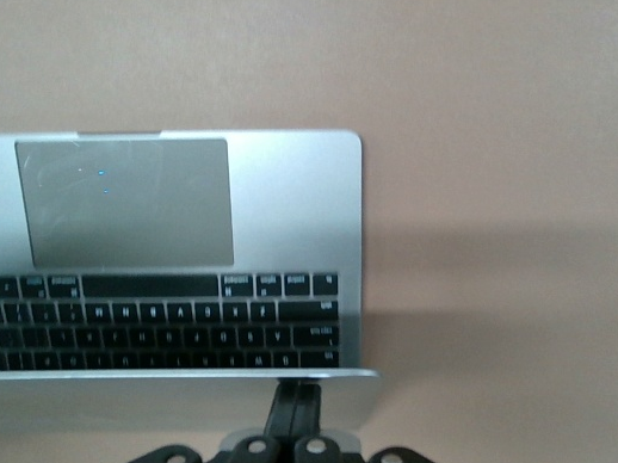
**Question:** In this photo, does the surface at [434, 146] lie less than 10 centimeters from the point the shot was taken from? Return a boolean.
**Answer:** False

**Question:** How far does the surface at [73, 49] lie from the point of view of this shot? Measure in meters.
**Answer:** That's 0.299 meters.

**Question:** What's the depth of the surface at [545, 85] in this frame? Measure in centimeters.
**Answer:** The surface at [545, 85] sits about 28.7 centimeters away.

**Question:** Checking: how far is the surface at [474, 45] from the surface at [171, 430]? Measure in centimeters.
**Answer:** roughly 33.9 centimeters

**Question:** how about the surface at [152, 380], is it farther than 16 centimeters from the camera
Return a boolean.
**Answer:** True

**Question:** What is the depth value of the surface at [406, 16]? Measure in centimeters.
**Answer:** The depth is 28.4 centimeters.

